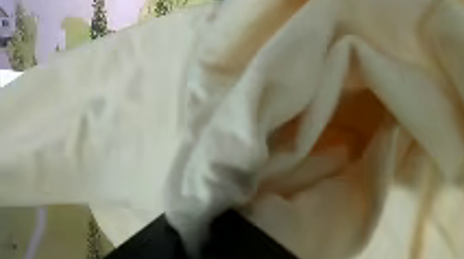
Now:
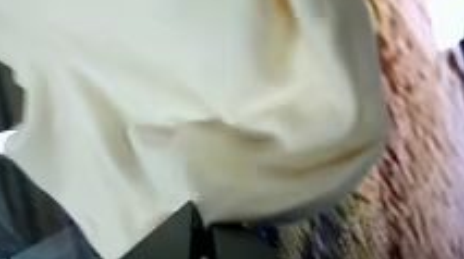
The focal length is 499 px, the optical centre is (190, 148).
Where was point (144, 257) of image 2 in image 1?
on the gripper
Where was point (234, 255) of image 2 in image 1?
on the gripper
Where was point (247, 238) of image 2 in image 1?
on the gripper
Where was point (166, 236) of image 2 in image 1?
on the gripper
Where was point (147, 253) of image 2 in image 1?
on the gripper
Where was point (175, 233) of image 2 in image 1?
on the gripper
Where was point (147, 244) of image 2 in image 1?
on the gripper
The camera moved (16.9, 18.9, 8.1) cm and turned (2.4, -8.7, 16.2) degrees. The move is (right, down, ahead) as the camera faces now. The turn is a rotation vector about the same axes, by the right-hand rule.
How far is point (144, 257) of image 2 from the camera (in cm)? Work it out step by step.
In image 1: it moves with the camera, so can't triangulate
Depth by eye ~ 11.9 cm
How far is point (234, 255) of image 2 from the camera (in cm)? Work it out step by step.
In image 1: it moves with the camera, so can't triangulate
Depth by eye ~ 12.2 cm
